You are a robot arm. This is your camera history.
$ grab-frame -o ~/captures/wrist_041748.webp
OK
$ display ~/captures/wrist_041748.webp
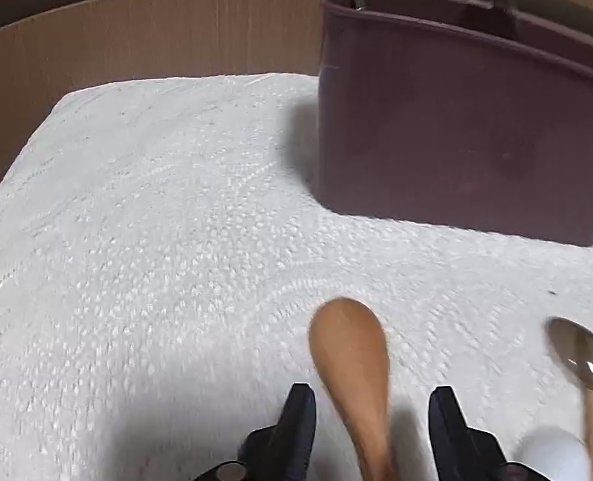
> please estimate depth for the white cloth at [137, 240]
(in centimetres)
The camera is 19.2 cm from the white cloth at [137, 240].
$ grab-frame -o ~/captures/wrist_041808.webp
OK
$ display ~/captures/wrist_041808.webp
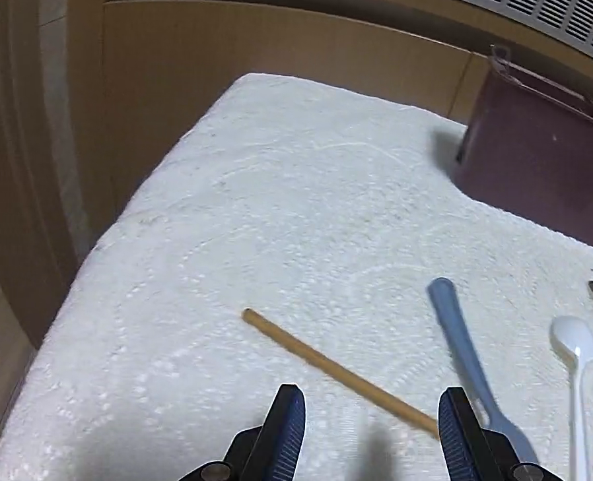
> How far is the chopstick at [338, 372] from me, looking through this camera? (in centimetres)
That's 17.3 cm.
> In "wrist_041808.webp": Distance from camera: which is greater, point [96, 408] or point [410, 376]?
Point [410, 376], by depth.
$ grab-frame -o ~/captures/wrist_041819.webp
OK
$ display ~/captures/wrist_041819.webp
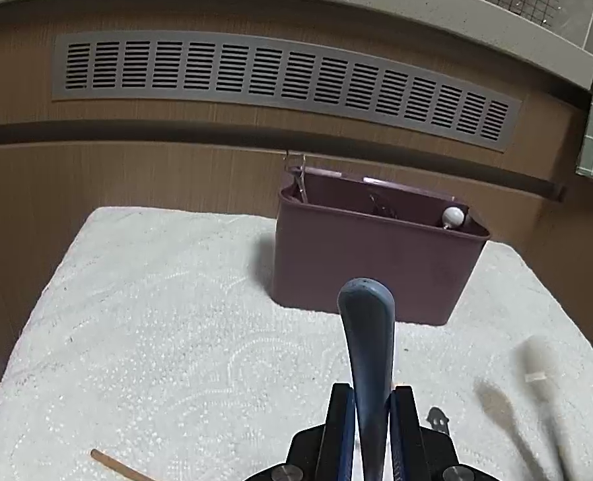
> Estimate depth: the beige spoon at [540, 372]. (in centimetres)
Roughly 33.0 cm.
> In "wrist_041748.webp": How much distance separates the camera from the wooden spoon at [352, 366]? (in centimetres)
It's about 14.2 cm away.
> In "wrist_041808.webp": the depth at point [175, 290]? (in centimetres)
19.9 cm.
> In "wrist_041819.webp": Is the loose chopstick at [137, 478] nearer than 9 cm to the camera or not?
Nope
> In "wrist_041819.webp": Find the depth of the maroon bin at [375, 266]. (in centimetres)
Its depth is about 34.6 cm.
